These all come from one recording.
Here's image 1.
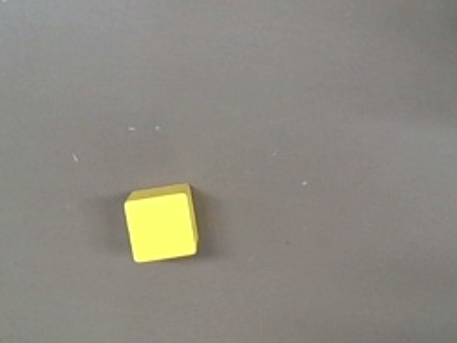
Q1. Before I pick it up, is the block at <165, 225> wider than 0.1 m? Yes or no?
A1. No.

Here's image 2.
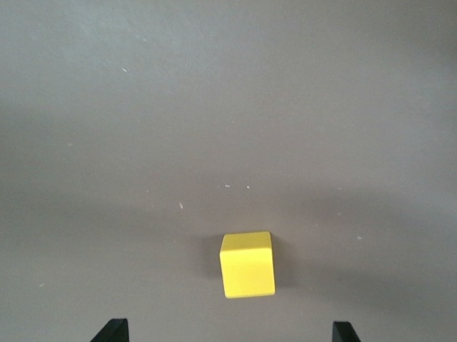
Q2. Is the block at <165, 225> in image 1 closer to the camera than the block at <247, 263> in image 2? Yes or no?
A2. No.

